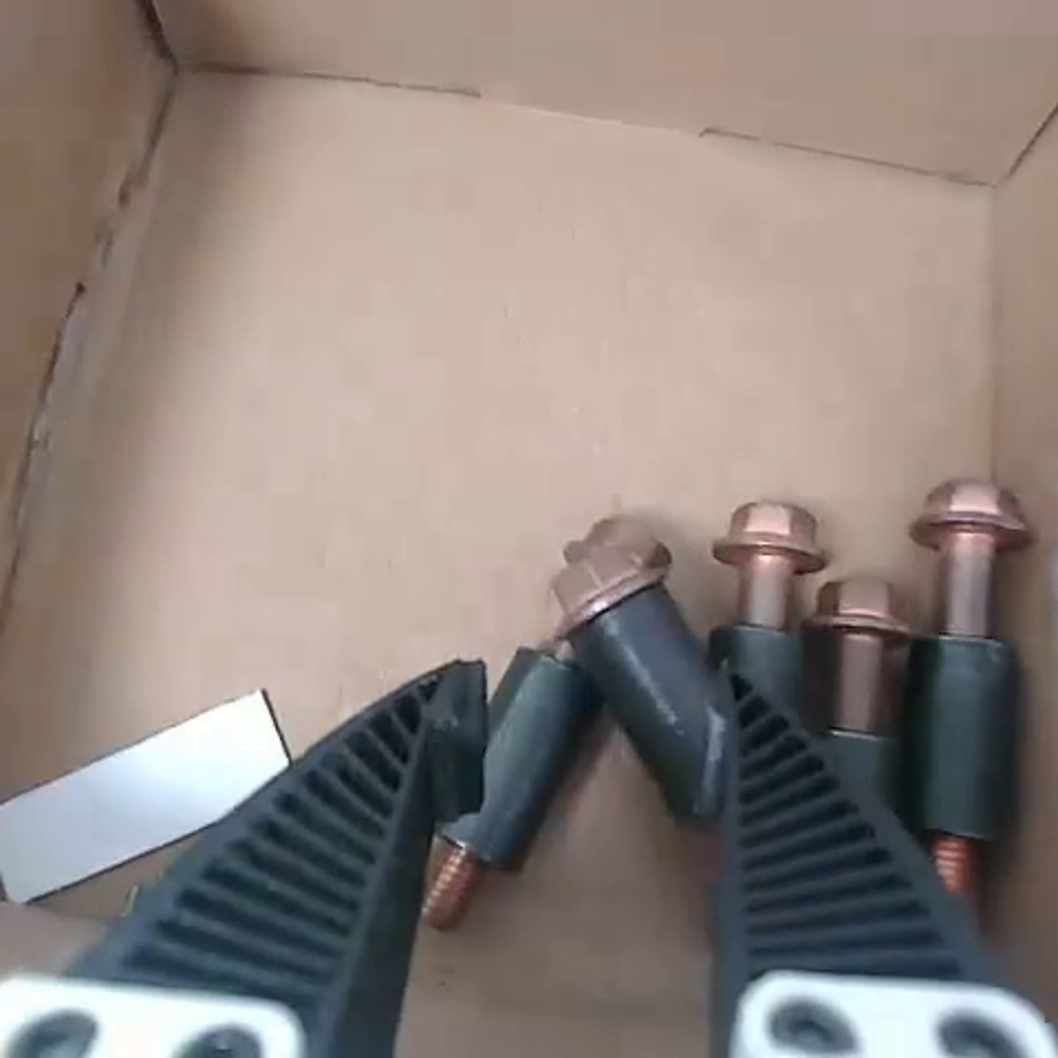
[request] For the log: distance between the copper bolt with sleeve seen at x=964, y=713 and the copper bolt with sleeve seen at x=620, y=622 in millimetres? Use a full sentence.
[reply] The actual distance between the copper bolt with sleeve seen at x=964, y=713 and the copper bolt with sleeve seen at x=620, y=622 is close to 62 mm.
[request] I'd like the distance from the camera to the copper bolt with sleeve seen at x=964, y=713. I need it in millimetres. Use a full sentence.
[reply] Looking through the camera, the copper bolt with sleeve seen at x=964, y=713 is about 171 mm away.
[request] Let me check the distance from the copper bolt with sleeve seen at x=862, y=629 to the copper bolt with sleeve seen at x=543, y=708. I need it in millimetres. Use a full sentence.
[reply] The copper bolt with sleeve seen at x=862, y=629 and the copper bolt with sleeve seen at x=543, y=708 are 58 mm apart.
